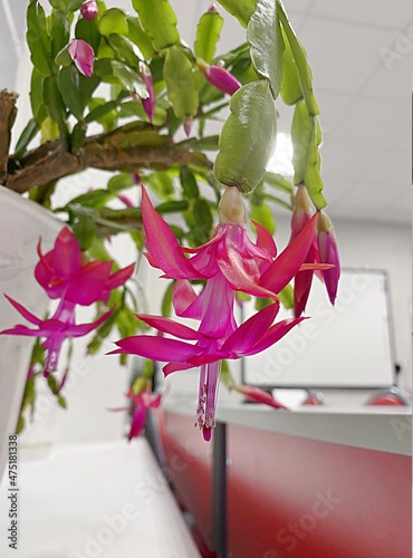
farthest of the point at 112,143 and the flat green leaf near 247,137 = point at 112,143
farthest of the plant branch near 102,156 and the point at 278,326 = plant branch near 102,156
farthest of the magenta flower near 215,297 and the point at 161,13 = point at 161,13
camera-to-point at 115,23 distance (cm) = 31.0
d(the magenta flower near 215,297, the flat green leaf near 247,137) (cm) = 5.1
